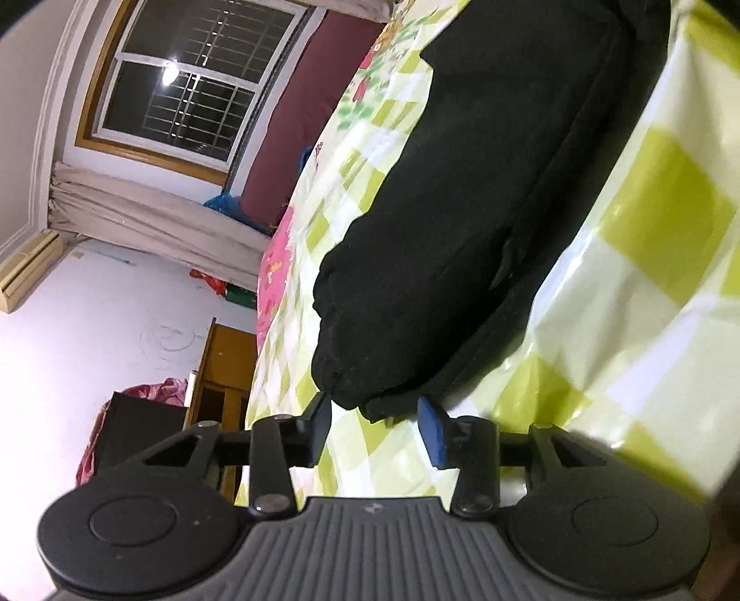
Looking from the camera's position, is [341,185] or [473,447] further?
[341,185]

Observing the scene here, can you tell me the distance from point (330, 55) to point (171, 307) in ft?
6.296

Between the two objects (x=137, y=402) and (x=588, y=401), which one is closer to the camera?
(x=588, y=401)

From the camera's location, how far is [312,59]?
1626mm

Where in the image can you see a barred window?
(194, 78)

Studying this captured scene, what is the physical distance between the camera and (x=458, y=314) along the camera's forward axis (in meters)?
0.141

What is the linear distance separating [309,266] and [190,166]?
2279 millimetres

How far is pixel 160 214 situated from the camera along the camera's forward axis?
2030 mm

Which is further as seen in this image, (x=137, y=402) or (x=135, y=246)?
(x=135, y=246)

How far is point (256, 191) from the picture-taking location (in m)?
2.093

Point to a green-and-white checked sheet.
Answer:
[647,276]

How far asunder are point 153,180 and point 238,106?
816mm

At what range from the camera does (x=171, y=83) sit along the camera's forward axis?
1.748 m

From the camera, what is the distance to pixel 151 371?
64.60 inches

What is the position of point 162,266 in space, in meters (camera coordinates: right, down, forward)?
(-1.598, -0.419, 2.285)

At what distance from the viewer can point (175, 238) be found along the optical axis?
2100mm

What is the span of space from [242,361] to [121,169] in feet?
6.276

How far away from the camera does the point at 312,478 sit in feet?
1.019

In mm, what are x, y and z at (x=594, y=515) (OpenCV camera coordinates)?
(43, 38, 49)
